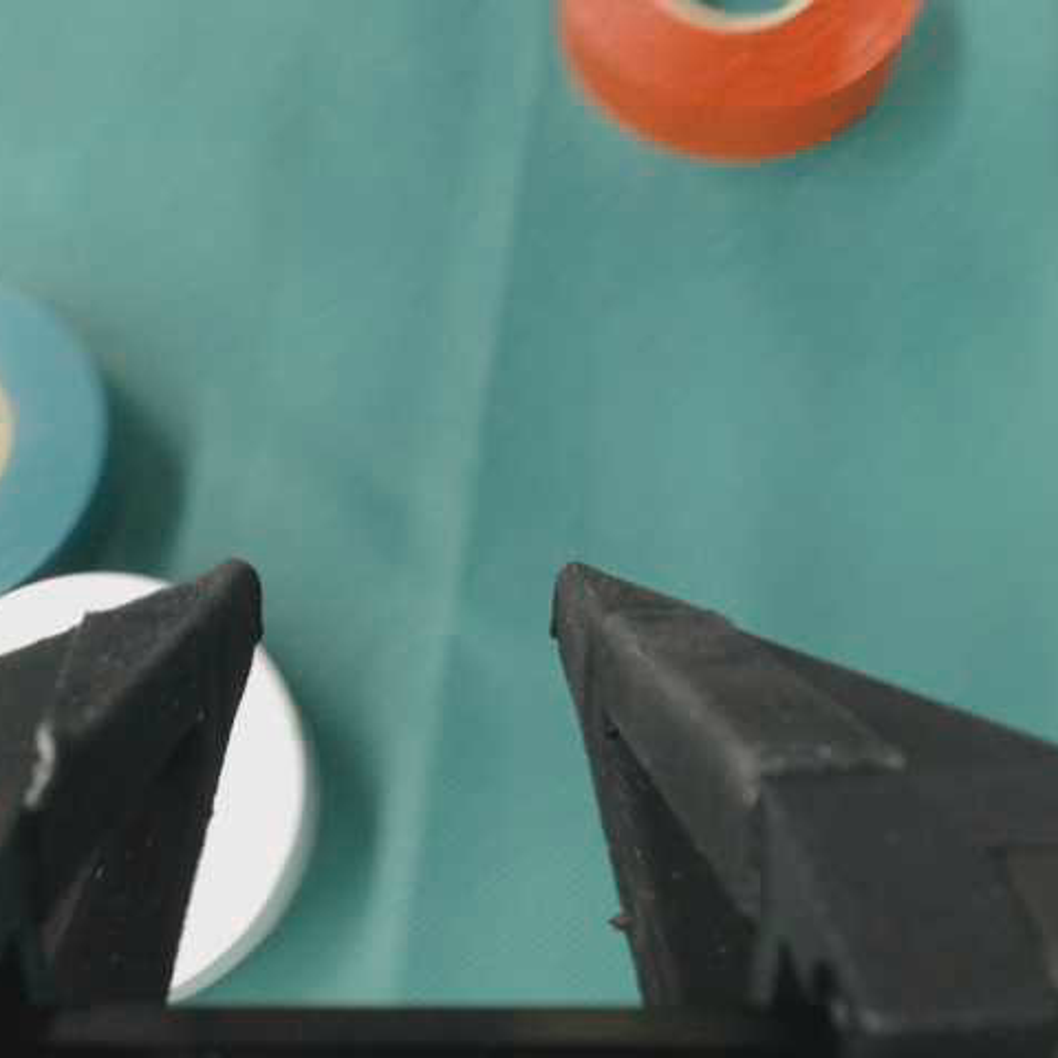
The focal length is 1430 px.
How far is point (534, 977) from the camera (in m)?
0.248
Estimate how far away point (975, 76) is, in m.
0.304
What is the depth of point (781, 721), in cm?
10.0
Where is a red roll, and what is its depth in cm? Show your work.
Location: (719, 87)
Edges: (580, 80), (887, 80)
Apparent span = 887 - 580 = 307 px
True span: about 6.2 cm
Distance from the camera = focal length * true span / apparent span = 1430 * 6.2 / 307 = 28.9 cm
